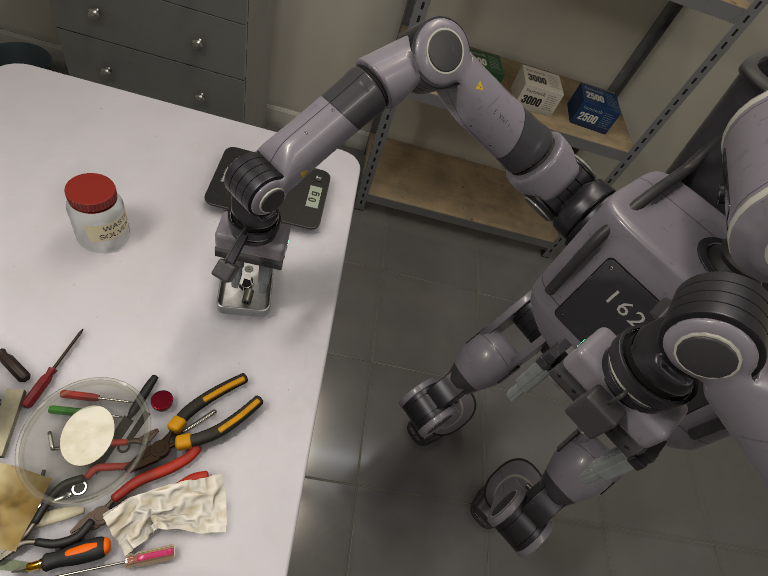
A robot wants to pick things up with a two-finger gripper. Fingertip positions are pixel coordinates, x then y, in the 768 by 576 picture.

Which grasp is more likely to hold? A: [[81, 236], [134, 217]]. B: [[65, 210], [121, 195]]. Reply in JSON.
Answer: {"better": "B", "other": "misses"}

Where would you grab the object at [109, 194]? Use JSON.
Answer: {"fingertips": [[61, 207], [125, 198]]}

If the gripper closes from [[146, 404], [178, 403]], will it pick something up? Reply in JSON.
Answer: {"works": true}

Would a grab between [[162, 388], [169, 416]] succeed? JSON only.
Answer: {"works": true}

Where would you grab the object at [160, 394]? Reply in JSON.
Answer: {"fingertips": [[143, 409], [180, 397]]}

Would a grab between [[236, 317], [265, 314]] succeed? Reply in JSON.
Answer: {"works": false, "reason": "too_narrow"}

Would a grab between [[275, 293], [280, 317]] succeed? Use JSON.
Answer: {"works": false, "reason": "misses"}

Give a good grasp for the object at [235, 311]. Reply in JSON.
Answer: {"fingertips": [[249, 328], [253, 303]]}

